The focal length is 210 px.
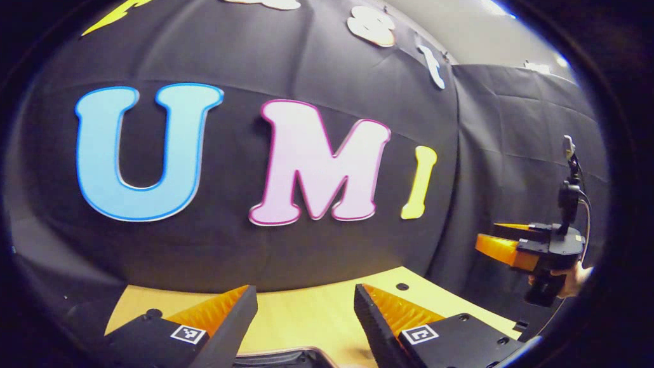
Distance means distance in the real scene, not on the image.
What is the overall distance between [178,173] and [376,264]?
2.374ft

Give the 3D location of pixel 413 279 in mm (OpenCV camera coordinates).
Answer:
(368, 436, 694)

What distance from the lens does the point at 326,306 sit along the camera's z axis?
1.715 feet

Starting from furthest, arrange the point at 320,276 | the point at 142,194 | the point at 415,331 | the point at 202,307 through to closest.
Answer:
the point at 320,276, the point at 142,194, the point at 202,307, the point at 415,331

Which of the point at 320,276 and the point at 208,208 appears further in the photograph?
the point at 320,276

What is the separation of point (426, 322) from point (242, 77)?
1.668 feet

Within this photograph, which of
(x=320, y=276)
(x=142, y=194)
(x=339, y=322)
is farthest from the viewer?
(x=320, y=276)

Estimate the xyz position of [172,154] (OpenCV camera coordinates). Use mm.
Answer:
(-313, -74, 325)

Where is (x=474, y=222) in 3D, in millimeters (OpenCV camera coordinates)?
(750, 200, 807)

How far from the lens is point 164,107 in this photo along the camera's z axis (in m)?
0.292

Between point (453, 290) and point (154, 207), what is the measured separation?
1336 millimetres

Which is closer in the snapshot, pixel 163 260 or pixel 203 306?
pixel 203 306

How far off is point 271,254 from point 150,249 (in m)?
0.336

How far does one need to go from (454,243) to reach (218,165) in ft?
3.471

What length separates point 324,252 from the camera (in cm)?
57.6

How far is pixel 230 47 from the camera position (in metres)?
0.324

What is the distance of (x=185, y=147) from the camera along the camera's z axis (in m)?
0.336

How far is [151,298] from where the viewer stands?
338 mm

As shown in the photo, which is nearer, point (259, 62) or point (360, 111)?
point (259, 62)

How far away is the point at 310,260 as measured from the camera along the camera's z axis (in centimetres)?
56.5

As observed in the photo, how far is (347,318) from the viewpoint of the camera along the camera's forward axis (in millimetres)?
472

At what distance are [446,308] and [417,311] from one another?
0.662 m

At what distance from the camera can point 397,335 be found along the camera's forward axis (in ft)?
0.229
